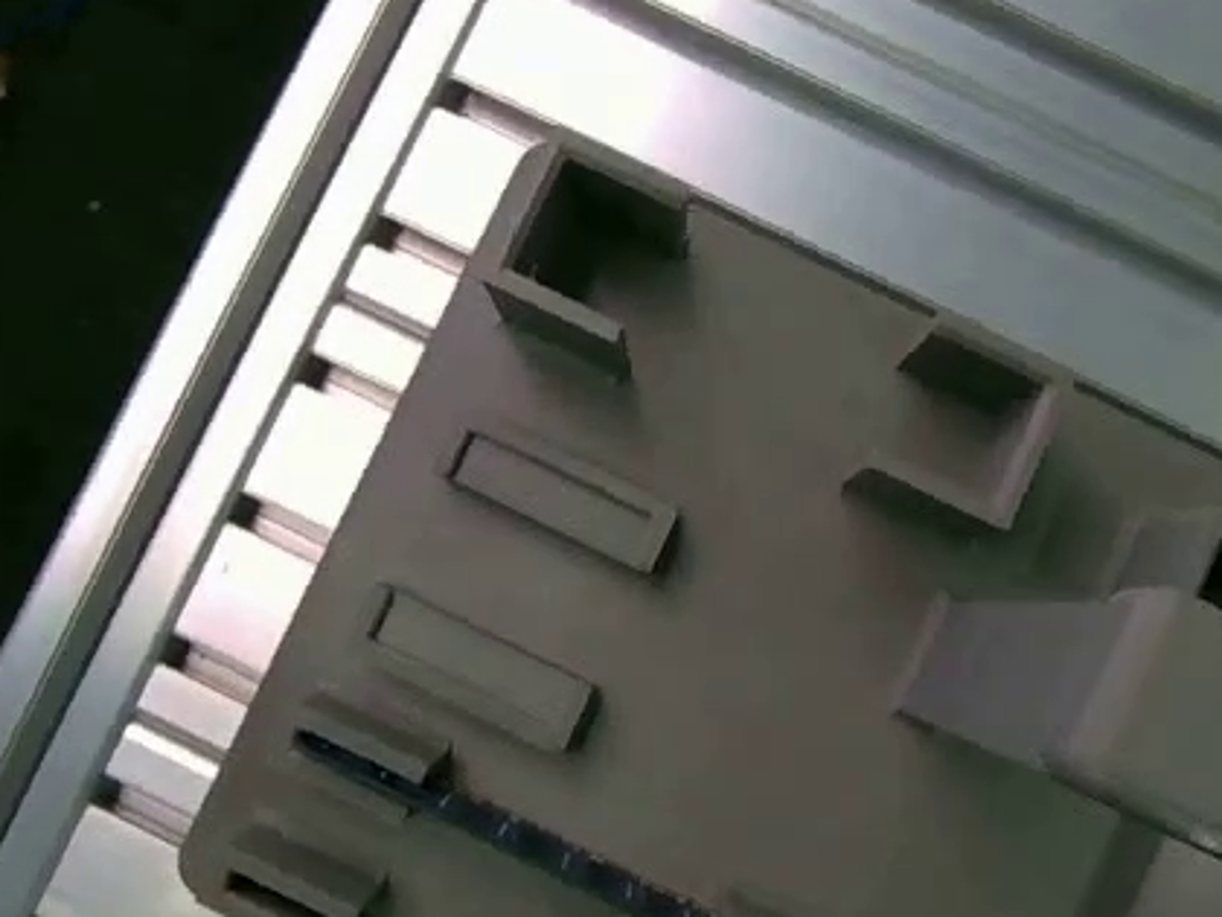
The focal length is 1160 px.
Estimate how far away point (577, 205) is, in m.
0.28
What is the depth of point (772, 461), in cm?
28.4
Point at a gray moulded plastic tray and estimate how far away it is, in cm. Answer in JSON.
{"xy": [749, 598], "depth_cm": 28.3}
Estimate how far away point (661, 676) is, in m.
0.28
